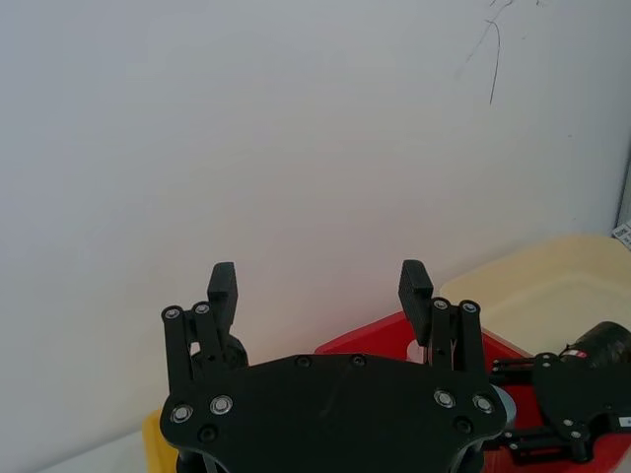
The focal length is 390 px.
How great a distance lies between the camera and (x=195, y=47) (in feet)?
1.132

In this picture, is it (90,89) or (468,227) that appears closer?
(90,89)

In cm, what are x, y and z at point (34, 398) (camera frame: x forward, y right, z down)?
(36.7, -26.8, 15.3)

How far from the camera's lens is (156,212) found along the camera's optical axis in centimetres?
37.3

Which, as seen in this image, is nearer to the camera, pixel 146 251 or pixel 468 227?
pixel 146 251

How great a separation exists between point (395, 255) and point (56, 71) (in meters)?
0.433

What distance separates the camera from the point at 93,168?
338mm

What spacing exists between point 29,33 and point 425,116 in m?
0.411

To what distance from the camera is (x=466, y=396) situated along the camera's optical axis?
107 mm

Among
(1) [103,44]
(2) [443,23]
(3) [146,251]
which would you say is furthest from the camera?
(2) [443,23]

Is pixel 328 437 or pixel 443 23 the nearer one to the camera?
pixel 328 437

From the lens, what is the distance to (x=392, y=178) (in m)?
0.503

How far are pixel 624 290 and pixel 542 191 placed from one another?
20.6 centimetres

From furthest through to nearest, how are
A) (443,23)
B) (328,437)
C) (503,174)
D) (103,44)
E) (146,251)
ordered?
(503,174) → (443,23) → (146,251) → (103,44) → (328,437)

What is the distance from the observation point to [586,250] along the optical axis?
0.667 metres

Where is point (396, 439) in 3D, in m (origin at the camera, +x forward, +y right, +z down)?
(0.096, 0.021, 0.050)

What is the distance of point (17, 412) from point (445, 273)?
0.560 metres

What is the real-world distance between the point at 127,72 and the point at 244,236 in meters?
0.188

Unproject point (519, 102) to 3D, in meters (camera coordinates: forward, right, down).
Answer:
(0.562, 0.299, -0.198)

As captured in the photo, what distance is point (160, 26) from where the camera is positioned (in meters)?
0.328

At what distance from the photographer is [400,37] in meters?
0.439

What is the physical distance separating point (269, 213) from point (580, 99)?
552 millimetres

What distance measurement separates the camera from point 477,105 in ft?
1.730
